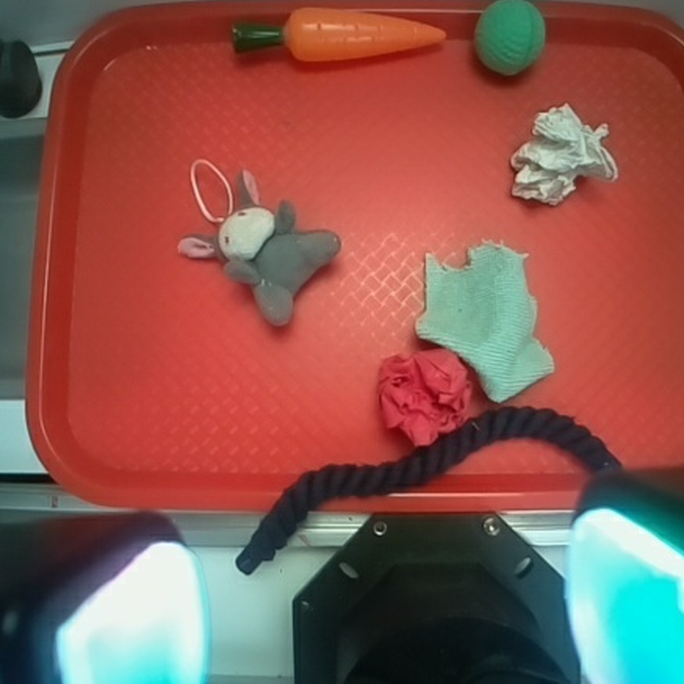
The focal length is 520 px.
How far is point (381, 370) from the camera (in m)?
0.289
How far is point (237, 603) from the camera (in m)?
0.283
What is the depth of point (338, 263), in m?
0.295
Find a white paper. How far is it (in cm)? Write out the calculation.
Location: (567, 151)
Endpoints: (540, 113), (572, 190)
Size in the image = √((572 − 540)² + (190 − 113)²) = 83 px
Physical size ≈ 4.7 cm
Depth = focal length × physical size / size in the image = 520 × 4.7 / 83 = 29.4 cm
